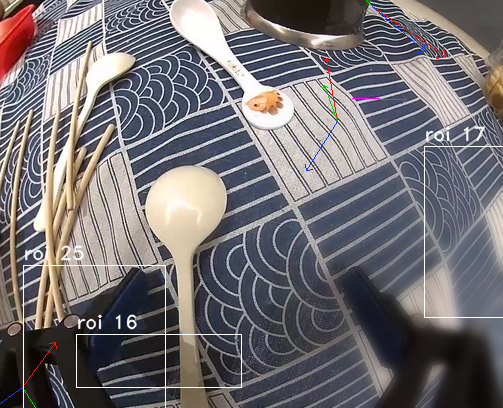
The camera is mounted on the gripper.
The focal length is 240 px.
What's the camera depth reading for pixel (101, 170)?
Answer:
Around 5.0 inches.
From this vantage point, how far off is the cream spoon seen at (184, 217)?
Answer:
Around 4.3 inches.
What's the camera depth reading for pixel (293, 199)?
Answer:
Around 4.9 inches.
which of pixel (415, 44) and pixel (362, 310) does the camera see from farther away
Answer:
Pixel (415, 44).
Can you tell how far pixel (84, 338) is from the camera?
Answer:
Around 2.2 inches.
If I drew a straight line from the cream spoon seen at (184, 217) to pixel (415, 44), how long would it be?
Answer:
Around 11.3 inches.
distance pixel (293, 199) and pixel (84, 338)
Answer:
Around 4.4 inches.
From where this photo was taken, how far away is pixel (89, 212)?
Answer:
Around 4.7 inches.
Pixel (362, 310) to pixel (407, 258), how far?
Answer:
Around 2.1 inches.
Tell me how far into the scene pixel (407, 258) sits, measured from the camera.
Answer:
Around 4.6 inches.
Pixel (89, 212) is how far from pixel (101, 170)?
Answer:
Around 1.1 inches.
